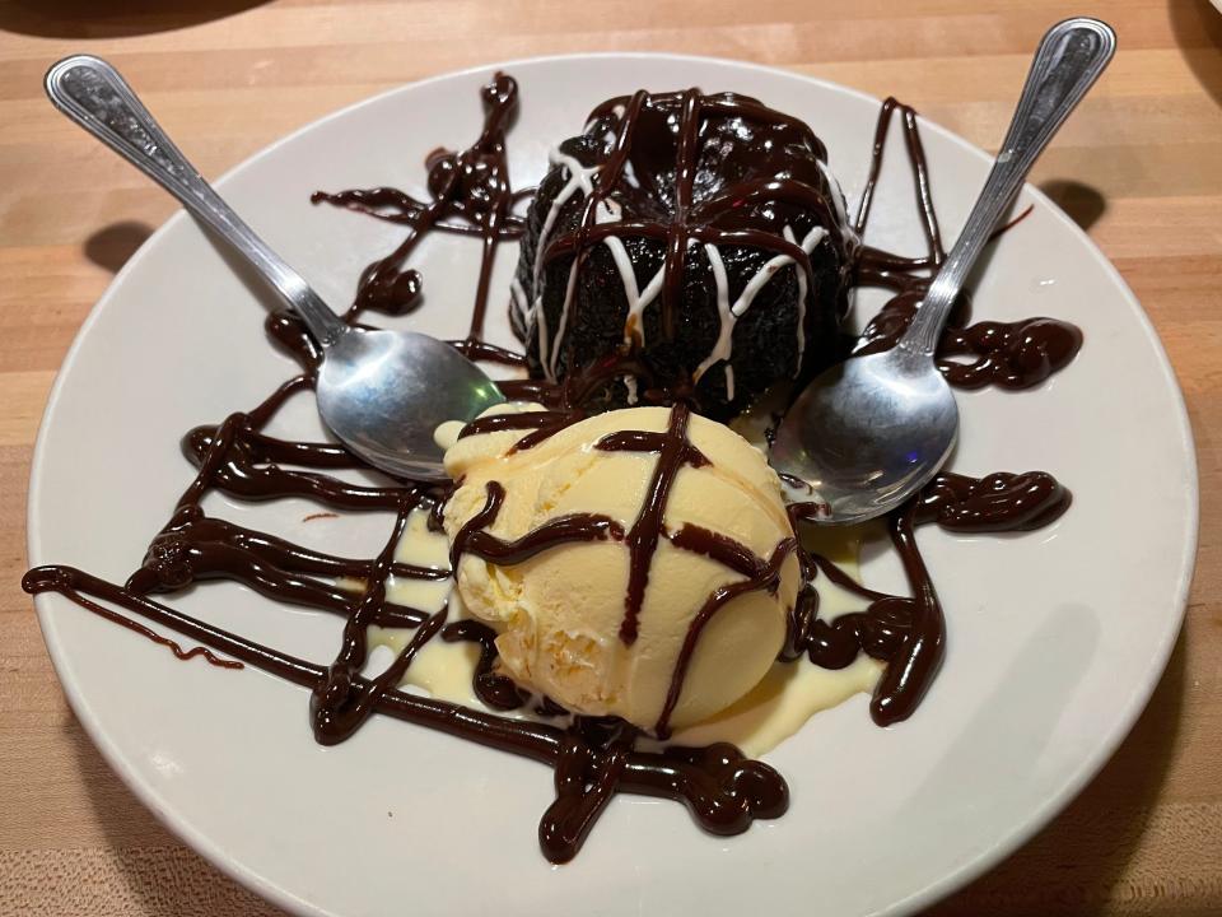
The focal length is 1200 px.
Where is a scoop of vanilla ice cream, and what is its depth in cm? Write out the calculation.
Position in the image: (593, 575)
Edge pixels: (446, 468), (779, 648)
Size in the image = sqrt((779 - 446)^2 + (648 - 468)^2) = 379 px
Real size ≈ 8.0 cm
Distance = focal length * real size / size in the image = 1200 * 8.0 / 379 = 25.3 cm
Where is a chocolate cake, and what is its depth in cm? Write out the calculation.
Position in the image: (686, 250)
Edge pixels: (518, 270), (852, 232)
Size in the image = sqrt((852 - 518)^2 + (270 - 232)^2) = 336 px
Real size ≈ 8.1 cm
Distance = focal length * real size / size in the image = 1200 * 8.1 / 336 = 28.9 cm
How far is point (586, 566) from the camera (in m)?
0.25
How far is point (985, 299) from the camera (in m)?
0.31
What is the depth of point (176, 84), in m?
0.40
